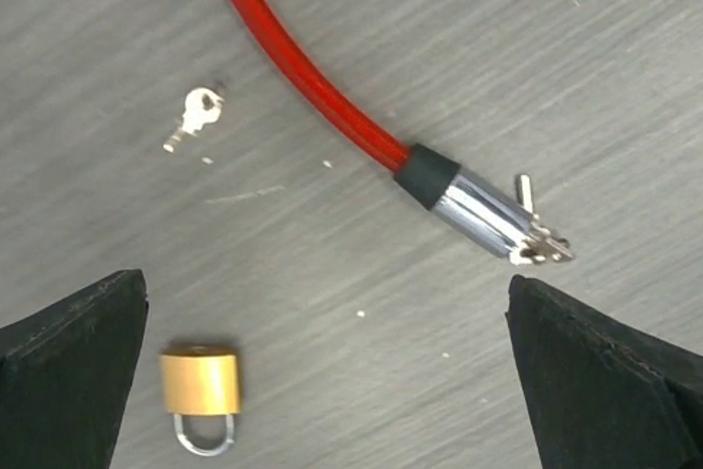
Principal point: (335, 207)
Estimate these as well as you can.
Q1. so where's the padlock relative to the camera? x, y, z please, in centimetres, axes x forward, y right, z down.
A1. (29.2, -6.5, 7.4)

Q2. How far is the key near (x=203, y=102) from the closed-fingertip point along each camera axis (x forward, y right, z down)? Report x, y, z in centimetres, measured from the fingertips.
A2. (13.3, -5.7, -6.7)

